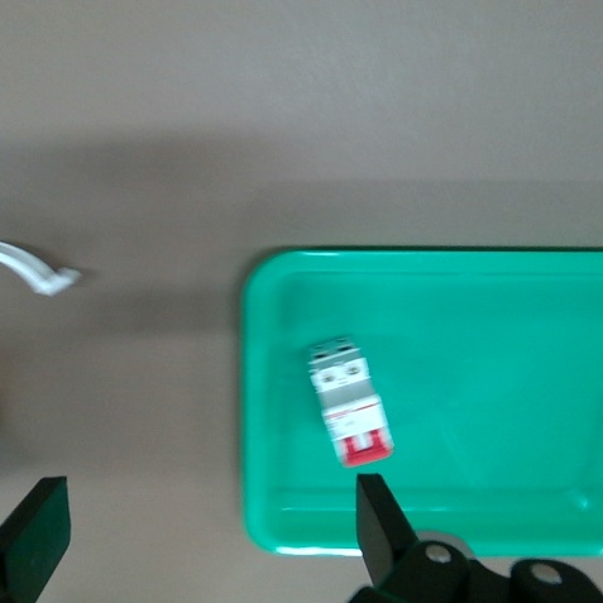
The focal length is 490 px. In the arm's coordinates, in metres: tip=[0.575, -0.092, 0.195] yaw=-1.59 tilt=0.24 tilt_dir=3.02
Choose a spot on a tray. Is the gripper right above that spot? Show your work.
Tray: pixel (507, 354)
Where the gripper would land: (233, 290)
Offset right in the image: about 0.209 m
Offset up in the image: about -0.052 m
Image right, in the arm's axes = (cos(yaw), sin(yaw)) = (cos(-1.59), sin(-1.59)) = (-0.019, -1.000)
Image up, in the arm's axes = (-sin(yaw), cos(yaw)) = (1.000, -0.019)
Move = offset right * image right + offset up * image up = 0.209 * (-0.019, -1.000) + (-0.052) * (1.000, -0.019) = (-0.056, -0.208) m
New position = tip + move = (0.575, -0.092) + (-0.056, -0.208) = (0.519, -0.300) m
Length of the move = sqrt((-0.056)^2 + (-0.208)^2) = 0.215 m
Lined up (within 0.02 m)? 0.215 >= 0.02, so no
